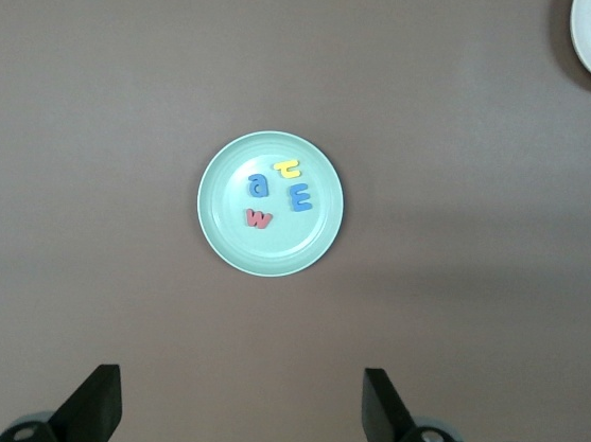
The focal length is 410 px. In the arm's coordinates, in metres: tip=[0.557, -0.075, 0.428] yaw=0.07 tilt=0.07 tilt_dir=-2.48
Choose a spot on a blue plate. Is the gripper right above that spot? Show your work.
Blue plate: pixel (271, 194)
Where the gripper would land: (279, 238)
Error right in the image ≈ -0.012 m
Error up in the image ≈ 0.063 m
Image right, in the arm's axes = (cos(yaw), sin(yaw)) = (cos(0.07), sin(0.07)) = (0.998, 0.070)
Image up, in the arm's axes = (-sin(yaw), cos(yaw)) = (-0.070, 0.998)
Move = error right × image right + error up × image up = -0.012 × (0.998, 0.070) + 0.063 × (-0.070, 0.998) = (-0.016, 0.062) m
New position = tip + move = (0.557, -0.075) + (-0.016, 0.062) = (0.541, -0.013) m
Length of the move = √((-0.016)² + 0.062²) = 0.064 m
Lined up (within 0.02 m)? 0.064 ≥ 0.02, so no
